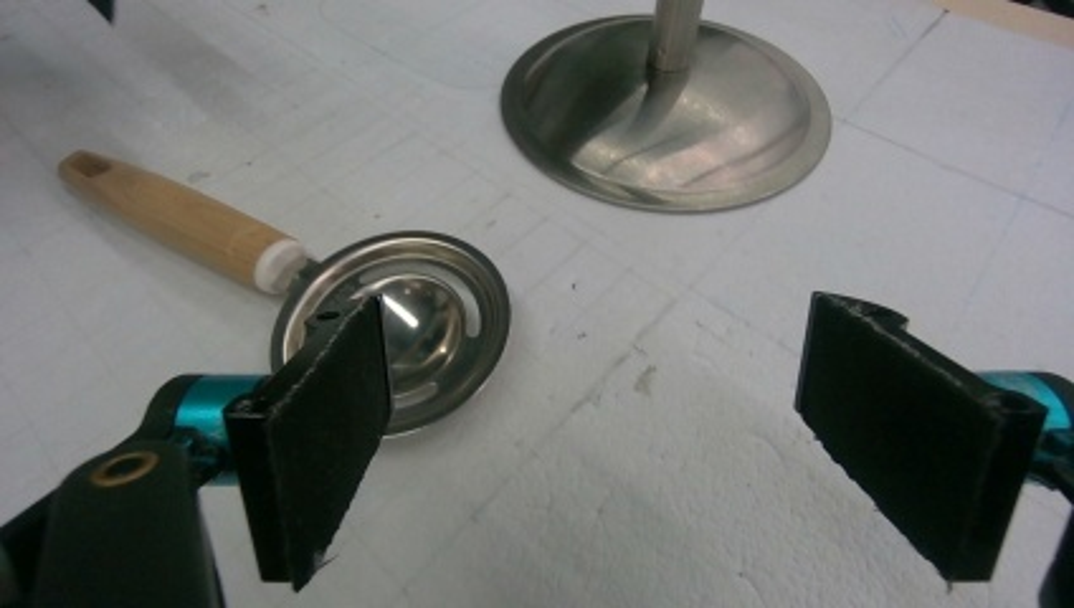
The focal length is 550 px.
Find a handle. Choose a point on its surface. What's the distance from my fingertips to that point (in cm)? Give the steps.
Where the fingertips would meet: pixel (579, 335), depth ≈ 11.2 cm
Handle: pixel (183, 219), depth ≈ 18.6 cm
Ahead = object depth − fingertip depth = 18.6 − 11.2 = 7.4 cm
Right of the fingertips ≈ -12.9 cm
Down from the fingertips ≈ -3.5 cm
Straight-line distance = √(ahead² + right² + down²) = √(7.4² + (-12.9)² + (-3.5)²) = 15.3 cm
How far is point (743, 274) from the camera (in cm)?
18.9
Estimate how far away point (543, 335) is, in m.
0.176
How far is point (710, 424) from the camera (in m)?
0.157
